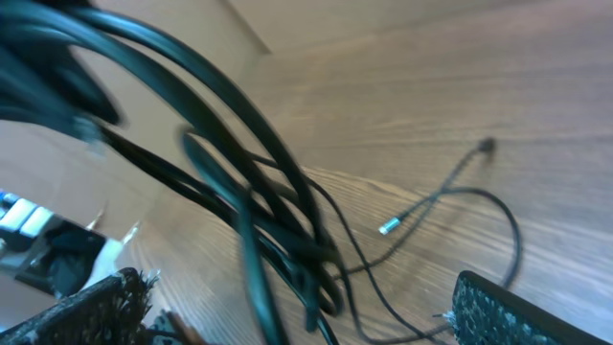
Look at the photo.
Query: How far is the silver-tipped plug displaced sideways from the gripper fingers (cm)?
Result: right by 11.2 centimeters
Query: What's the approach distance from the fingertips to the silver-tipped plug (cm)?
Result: 27.8 centimeters
